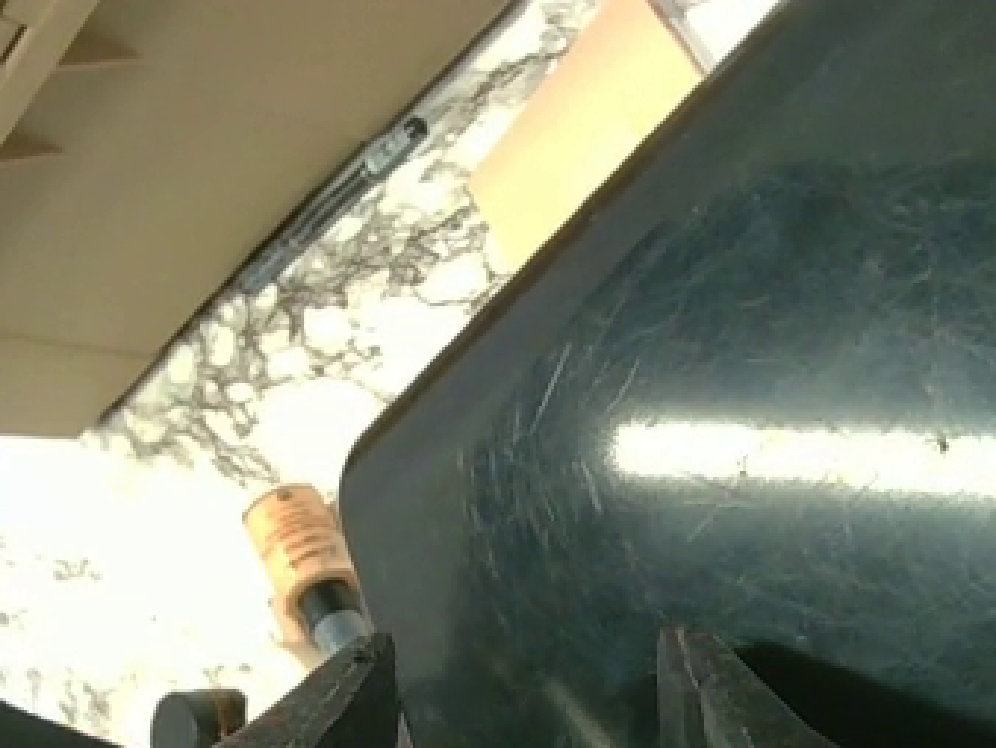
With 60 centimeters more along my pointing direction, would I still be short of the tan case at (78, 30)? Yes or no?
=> No.
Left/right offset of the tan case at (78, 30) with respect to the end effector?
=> 15.8 centimeters left.
